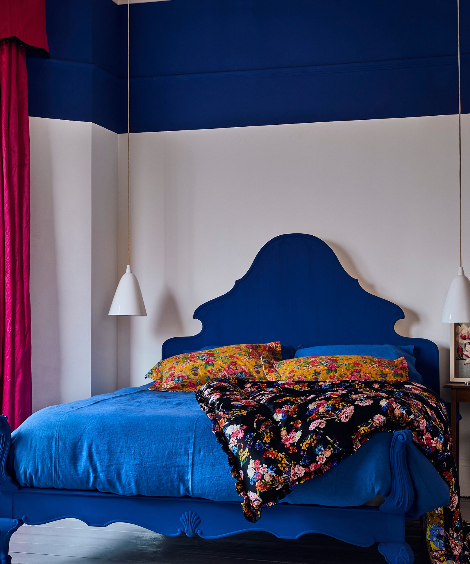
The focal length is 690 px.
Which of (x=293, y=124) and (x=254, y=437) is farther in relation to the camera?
(x=293, y=124)

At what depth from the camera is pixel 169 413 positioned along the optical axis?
287cm

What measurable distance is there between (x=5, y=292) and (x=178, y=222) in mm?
1252

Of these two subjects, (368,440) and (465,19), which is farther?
(465,19)

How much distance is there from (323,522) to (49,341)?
7.17 feet

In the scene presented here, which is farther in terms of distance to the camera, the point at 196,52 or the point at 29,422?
the point at 196,52

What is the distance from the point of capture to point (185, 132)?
4.61 metres

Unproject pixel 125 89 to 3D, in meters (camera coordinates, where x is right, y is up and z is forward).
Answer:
(-0.76, 1.33, 4.70)

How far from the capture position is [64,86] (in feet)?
13.9

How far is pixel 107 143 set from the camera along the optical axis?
14.8ft

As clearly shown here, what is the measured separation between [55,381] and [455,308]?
2378 millimetres

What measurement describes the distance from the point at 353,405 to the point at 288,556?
2.77 feet

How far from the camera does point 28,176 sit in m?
4.03

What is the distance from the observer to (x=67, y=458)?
2.77 m

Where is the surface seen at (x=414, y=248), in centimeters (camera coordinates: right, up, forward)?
(112, 21, 429)

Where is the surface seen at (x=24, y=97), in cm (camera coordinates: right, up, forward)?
(-125, 110, 402)

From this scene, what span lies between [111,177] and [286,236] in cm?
124

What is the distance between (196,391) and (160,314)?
1183 millimetres

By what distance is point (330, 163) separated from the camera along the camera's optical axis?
441 cm

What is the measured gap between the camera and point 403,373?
11.8ft

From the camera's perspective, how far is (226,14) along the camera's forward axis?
4557 mm
